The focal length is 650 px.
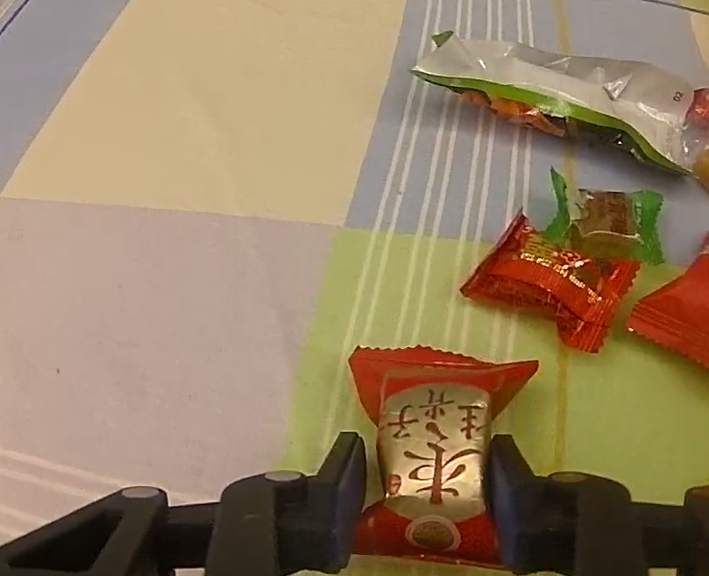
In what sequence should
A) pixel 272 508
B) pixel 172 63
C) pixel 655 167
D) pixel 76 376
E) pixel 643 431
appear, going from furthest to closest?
pixel 172 63 > pixel 655 167 > pixel 76 376 > pixel 643 431 > pixel 272 508

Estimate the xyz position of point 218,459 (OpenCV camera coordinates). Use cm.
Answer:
(-4.0, 4.9, 18.3)

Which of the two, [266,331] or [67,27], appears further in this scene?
[67,27]

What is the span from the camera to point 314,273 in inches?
8.50

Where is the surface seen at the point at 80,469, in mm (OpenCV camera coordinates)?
(-85, 54, 182)

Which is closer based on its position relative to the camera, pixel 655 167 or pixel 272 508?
pixel 272 508

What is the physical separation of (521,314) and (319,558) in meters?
0.124

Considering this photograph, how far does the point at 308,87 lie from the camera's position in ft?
0.873

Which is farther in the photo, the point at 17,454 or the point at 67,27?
the point at 67,27

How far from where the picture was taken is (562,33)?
28.2 centimetres

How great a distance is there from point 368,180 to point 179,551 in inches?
6.61

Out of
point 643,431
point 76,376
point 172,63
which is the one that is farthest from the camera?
point 172,63

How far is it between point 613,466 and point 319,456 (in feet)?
0.279

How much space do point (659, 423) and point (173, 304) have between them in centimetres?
15.9

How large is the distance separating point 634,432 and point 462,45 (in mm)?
156

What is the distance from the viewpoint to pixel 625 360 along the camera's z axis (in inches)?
7.55

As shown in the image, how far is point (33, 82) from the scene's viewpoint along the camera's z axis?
28.4cm

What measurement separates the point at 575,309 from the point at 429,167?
0.267ft

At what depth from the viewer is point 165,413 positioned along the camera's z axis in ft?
0.627

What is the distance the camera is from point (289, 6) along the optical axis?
0.299m

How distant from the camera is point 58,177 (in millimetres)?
248

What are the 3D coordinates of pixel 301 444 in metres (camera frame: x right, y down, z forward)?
(-0.016, 0.044, 0.184)

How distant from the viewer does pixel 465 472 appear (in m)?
0.138
